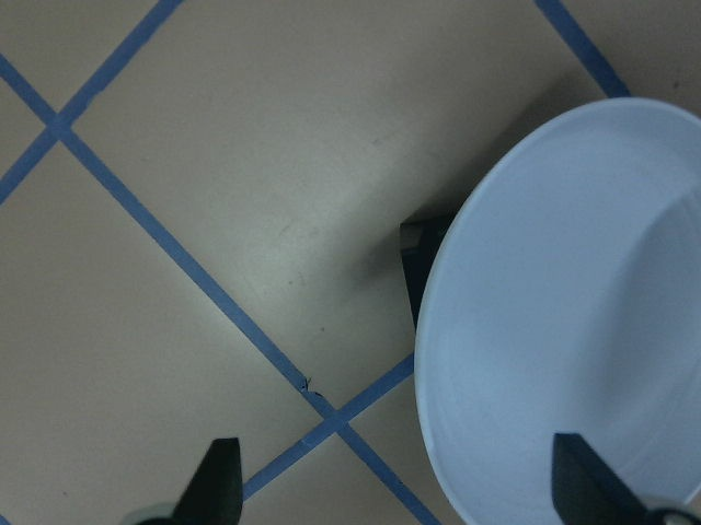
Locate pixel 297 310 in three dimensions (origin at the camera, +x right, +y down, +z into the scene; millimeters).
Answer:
(-33, 27, 297)

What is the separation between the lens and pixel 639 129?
0.217 metres

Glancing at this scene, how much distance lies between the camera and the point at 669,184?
0.236m

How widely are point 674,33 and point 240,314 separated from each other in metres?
0.271

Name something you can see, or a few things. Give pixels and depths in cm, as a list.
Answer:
- blue plate (570, 317): 25.5 cm

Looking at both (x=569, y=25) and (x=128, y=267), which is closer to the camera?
(x=569, y=25)

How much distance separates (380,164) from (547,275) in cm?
10.3

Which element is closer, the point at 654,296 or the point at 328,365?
the point at 654,296

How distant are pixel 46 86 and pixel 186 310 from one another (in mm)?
146

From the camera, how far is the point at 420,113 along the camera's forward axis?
0.267m

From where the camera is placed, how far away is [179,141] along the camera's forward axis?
0.280 meters

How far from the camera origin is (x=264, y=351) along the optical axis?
0.996ft

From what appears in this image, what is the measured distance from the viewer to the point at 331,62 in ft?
0.868

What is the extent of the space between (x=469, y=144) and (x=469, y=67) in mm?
39

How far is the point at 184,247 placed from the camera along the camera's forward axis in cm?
29.4

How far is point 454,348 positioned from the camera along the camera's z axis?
240 millimetres

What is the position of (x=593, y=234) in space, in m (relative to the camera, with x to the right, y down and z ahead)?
(0.115, -0.014, 0.244)

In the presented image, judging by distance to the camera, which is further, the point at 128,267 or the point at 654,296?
the point at 128,267
